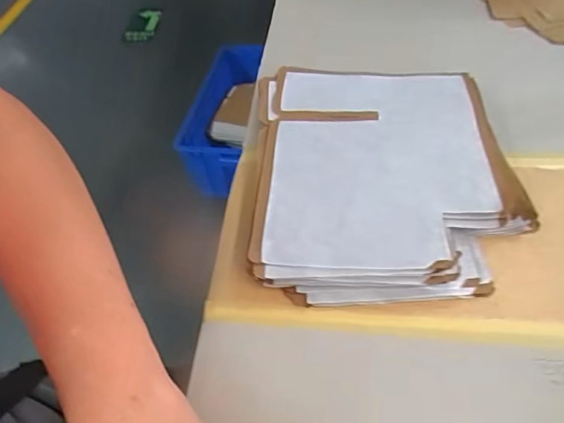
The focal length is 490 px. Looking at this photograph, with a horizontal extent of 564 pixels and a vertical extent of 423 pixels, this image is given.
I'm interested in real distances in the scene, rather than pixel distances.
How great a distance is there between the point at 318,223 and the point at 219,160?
95.1 centimetres

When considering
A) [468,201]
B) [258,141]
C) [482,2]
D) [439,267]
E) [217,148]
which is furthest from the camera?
[217,148]

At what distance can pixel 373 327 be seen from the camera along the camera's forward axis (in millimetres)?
339

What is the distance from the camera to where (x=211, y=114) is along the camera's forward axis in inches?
56.61

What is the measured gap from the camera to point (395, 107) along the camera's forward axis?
18.13 inches

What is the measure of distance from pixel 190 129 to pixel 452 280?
3.751 ft

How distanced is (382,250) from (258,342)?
11.0 centimetres

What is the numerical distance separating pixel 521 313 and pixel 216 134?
114.8 cm

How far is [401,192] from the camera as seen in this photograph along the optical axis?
38.8 centimetres

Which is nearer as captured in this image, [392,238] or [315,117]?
[392,238]

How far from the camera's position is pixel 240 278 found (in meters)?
0.371

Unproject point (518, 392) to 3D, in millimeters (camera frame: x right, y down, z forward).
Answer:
(147, 113, 301)

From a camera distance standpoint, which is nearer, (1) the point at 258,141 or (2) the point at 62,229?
(2) the point at 62,229

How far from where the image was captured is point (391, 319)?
34.0cm

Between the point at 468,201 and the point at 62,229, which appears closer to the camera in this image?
the point at 62,229

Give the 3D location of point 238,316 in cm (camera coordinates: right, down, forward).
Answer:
(-3.2, 7.6, 34.9)

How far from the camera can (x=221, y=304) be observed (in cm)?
35.6

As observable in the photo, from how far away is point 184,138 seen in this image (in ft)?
4.482

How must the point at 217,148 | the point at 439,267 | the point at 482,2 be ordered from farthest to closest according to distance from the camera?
the point at 217,148 > the point at 482,2 > the point at 439,267

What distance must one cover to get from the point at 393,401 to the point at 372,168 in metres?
0.188

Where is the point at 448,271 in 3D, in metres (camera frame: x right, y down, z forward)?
(0.117, 0.042, 0.340)

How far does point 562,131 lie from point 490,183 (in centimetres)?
16.1

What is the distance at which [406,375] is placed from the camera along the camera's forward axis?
0.310 m
